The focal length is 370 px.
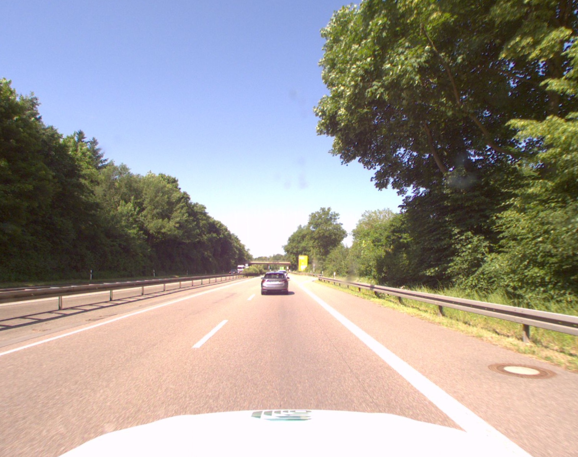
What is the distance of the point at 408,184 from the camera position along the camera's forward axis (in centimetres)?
1889

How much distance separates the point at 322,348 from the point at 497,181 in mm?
11400

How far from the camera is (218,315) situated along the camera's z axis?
12.7 m

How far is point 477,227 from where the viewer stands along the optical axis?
1427 centimetres

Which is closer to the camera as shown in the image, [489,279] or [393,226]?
[489,279]

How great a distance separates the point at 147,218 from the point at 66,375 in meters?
64.8

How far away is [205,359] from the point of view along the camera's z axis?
6.28 metres

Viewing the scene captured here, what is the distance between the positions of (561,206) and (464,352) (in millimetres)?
4871

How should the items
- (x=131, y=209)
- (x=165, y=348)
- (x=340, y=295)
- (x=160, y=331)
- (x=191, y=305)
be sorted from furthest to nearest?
1. (x=131, y=209)
2. (x=340, y=295)
3. (x=191, y=305)
4. (x=160, y=331)
5. (x=165, y=348)

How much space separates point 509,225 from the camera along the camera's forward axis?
10283 millimetres

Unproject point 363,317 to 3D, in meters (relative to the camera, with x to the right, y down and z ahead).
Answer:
(2.36, 2.85, 11.80)

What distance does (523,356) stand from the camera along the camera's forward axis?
6.28 metres

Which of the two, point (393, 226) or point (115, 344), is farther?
point (393, 226)

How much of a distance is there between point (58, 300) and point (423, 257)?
48.8ft

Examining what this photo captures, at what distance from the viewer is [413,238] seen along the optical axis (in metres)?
17.4

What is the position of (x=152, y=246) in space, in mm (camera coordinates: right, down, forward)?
(-26461, 3495, 70955)

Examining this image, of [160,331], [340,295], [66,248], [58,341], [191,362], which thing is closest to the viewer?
[191,362]

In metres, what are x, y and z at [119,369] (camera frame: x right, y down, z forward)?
(-2.72, 2.22, 5.64)

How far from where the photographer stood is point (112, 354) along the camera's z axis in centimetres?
668

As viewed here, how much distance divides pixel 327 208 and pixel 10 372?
6677 cm

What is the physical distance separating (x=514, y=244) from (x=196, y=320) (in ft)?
29.8

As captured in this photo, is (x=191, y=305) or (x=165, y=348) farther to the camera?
(x=191, y=305)

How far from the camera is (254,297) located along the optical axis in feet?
69.1
